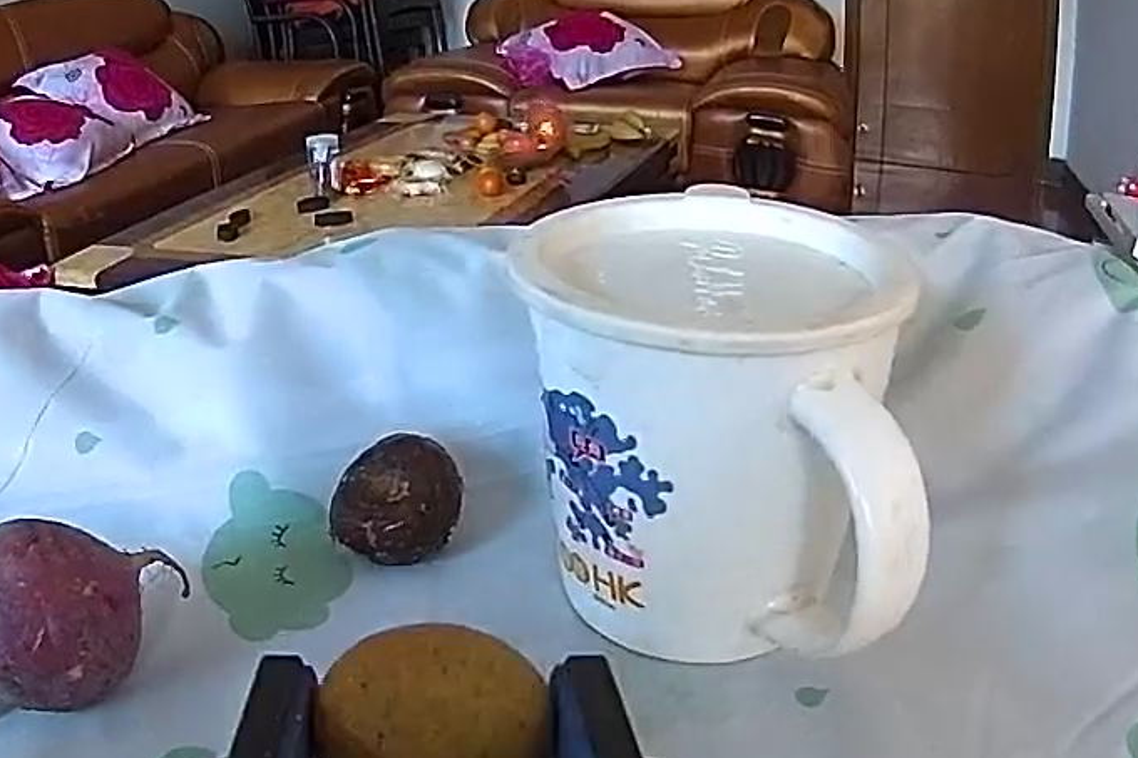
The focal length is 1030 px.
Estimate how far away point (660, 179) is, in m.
2.255
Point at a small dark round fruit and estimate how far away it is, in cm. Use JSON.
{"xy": [395, 499], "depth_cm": 29.3}
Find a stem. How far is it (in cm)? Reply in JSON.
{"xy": [44, 616], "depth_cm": 22.1}
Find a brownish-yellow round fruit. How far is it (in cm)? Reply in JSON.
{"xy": [432, 730], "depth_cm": 10.7}
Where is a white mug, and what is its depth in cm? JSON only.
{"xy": [705, 440], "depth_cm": 21.6}
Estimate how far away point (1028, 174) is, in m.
3.632
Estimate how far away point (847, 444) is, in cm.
19.7
